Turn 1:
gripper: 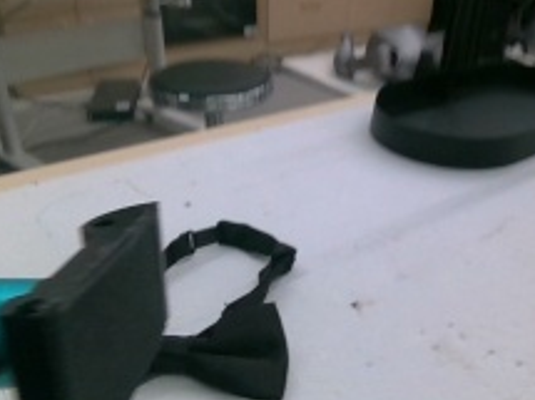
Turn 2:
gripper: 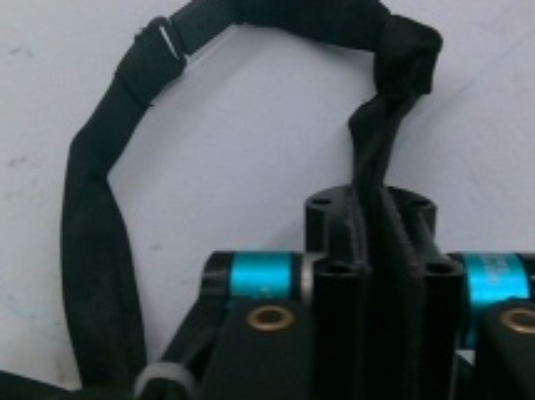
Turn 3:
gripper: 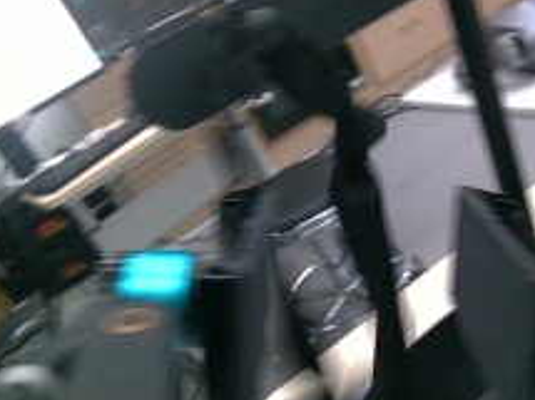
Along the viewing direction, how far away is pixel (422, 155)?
About 210.1 cm.
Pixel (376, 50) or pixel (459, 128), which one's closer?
Pixel (459, 128).
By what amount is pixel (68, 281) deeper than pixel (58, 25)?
About 108.3 cm.
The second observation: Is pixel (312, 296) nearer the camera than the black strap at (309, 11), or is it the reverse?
Pixel (312, 296).
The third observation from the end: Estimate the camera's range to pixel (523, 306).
About 29.4 cm.
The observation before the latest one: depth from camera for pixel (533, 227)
About 11.1 cm.
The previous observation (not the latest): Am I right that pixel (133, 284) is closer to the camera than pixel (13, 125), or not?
Yes.
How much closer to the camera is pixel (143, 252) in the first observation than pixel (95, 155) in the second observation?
3.9 cm.
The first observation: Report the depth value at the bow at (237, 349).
About 25.2 cm.
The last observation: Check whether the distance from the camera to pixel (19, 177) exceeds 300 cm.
No.
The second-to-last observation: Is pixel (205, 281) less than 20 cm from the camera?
Yes.
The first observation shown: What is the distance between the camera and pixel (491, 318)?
About 28.5 cm.
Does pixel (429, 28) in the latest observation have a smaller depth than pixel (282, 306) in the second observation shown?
No.
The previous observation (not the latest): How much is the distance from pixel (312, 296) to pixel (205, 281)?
About 1.7 cm.
